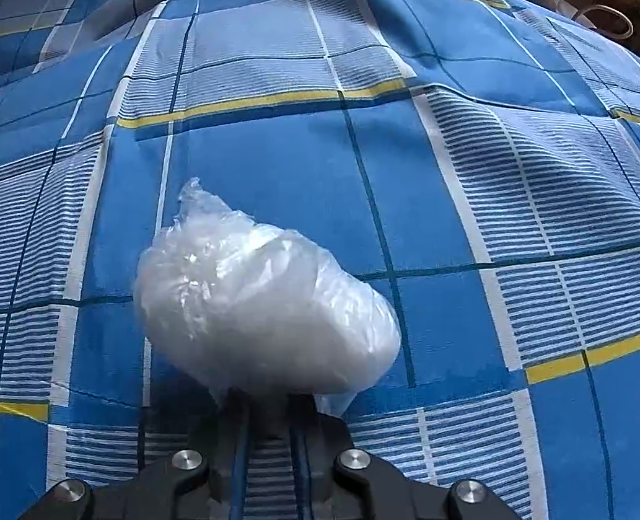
What depth does the camera see the spot at pixel <355, 506> at?
[A] 1.6 cm
[B] 6.5 cm
[C] 3.2 cm
[D] 13.1 cm
B

Depth of the spot at pixel <257, 513> from the viewer?
[A] 69.4 cm
[B] 36.4 cm
[C] 19.1 cm
[D] 10.0 cm
D

Say how far the spot at pixel <559, 464> is from the spot at pixel <257, 513>.
[A] 3.7 cm
[B] 11.1 cm
[C] 19.2 cm
[D] 6.4 cm
B

What distance is the spot at pixel <124, 362> from the camera at?
[A] 17.7 cm
[B] 12.4 cm
B

